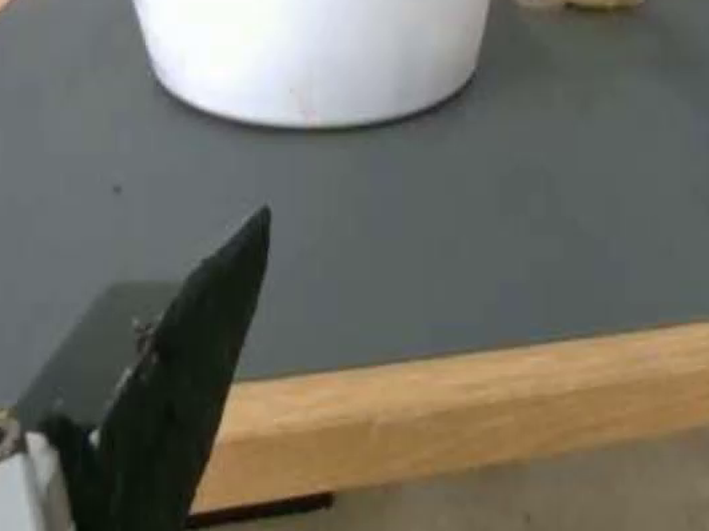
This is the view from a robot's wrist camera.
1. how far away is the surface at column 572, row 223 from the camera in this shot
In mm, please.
roughly 264 millimeters
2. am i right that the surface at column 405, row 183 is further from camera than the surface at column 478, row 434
yes
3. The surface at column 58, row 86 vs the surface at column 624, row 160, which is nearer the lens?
the surface at column 624, row 160
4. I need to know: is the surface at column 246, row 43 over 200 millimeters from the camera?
yes
